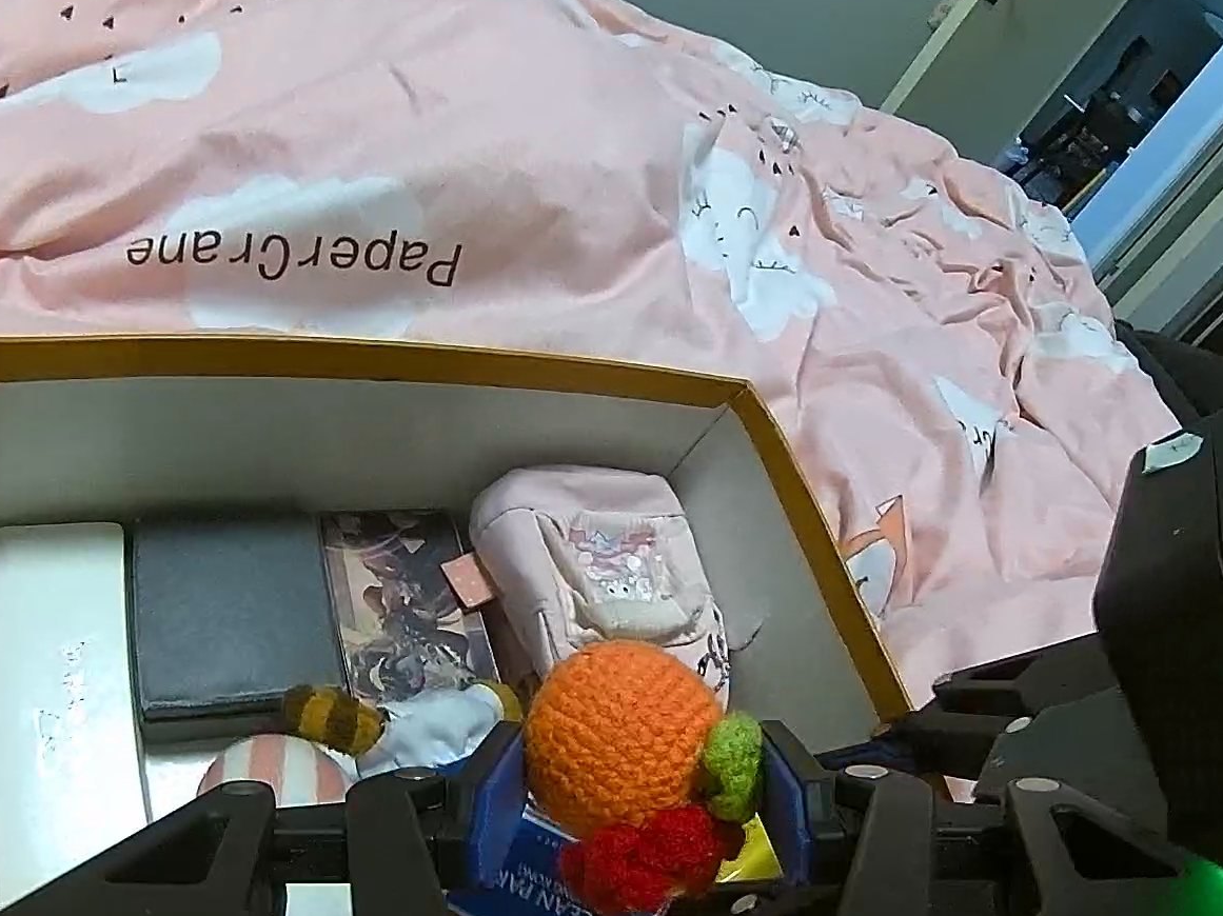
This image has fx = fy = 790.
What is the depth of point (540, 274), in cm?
40.2
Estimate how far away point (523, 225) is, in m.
0.386
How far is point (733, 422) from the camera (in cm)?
31.6
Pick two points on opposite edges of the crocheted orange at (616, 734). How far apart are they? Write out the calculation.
Actual size: about 3.8 cm
Edge pixels: (578, 837), (650, 646)
Size in the image = sqrt((650 - 578)^2 + (837 - 646)^2) = 204 px
